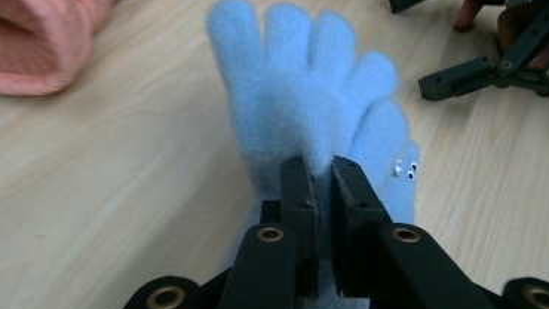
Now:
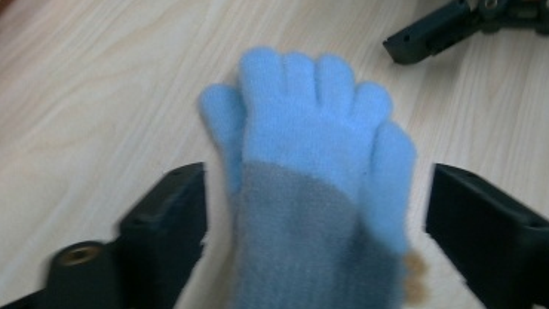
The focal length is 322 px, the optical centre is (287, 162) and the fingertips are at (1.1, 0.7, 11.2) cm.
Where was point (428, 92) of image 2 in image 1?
[445, 126]
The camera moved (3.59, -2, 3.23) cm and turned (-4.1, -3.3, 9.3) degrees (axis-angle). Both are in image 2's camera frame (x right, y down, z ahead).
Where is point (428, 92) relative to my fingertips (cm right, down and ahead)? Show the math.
Same point in image 1: (445, 126)
Lens distortion: small
With the camera's turn undone = (445, 126) rotated by (4.1, 3.3, -9.3) degrees = (461, 73)
Disparity in x = 461 - 428 = 33 px
Pixels from centre = 461 - 287 = 174 px
Depth = (focal length * move right - pixels from centre * move ahead) / disparity = (322 * 3.59 - 174 * 3.23) / 33 = (1155.98 - 562.02) / 33 = 593.96 / 33 = 18.0 cm
Right of the camera = (x - centre x) * depth / focal length = (428 - 287) * 18.0 / 322 = 7.9 cm
Down from the camera = (y - centre y) * depth / focal length = (92 - 162) * 18.0 / 322 = -3.9 cm
Offset = (right, down, depth) - fingertips = (7.9, -3.9, 18.0) - (1.1, 0.7, 11.2) = (6.8, -4.6, 6.8) cm
Would closing now pinch that exact spot? no
